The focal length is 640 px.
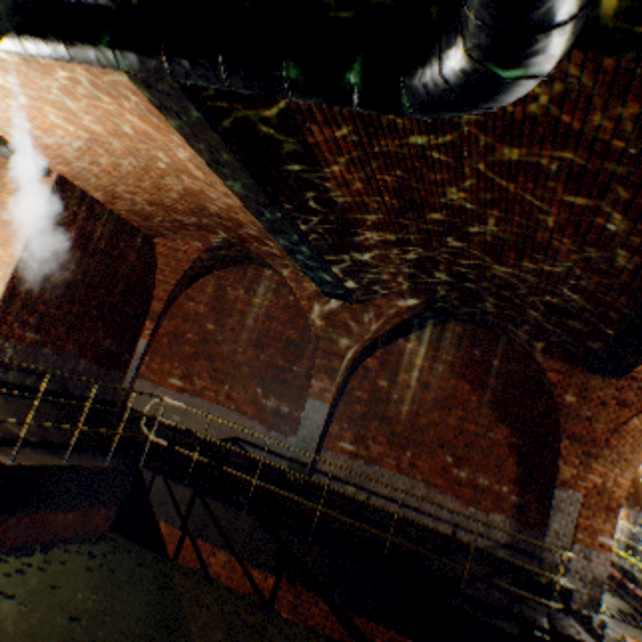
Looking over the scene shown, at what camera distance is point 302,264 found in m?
11.1

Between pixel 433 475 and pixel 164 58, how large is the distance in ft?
35.1

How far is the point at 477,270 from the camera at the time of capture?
9.73m

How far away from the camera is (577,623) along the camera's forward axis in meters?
12.0

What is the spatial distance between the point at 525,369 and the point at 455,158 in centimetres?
804

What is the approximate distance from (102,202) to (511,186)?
28.6ft

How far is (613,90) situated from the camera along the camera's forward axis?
4225 millimetres

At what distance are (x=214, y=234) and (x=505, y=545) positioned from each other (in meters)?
8.24

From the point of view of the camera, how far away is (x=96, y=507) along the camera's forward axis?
37.5ft

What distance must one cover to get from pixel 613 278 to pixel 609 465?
6310mm

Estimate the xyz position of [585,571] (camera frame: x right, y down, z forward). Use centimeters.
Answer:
(464, 430, 1239)

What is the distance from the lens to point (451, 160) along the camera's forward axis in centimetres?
630

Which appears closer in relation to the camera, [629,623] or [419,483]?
[419,483]

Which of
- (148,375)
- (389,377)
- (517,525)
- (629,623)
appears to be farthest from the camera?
(629,623)

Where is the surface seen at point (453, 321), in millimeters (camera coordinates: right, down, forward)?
(2780, -78, 13870)

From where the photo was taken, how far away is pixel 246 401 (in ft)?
47.8

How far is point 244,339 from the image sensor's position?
14.9 m

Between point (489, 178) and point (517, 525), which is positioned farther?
point (517, 525)

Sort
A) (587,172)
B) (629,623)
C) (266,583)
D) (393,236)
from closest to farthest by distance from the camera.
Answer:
(587,172), (393,236), (266,583), (629,623)

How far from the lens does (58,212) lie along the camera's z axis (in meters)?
11.3

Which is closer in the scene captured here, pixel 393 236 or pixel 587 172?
pixel 587 172

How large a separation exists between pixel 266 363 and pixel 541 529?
631 cm

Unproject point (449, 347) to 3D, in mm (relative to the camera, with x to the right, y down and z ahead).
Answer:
(2662, 461, 13783)
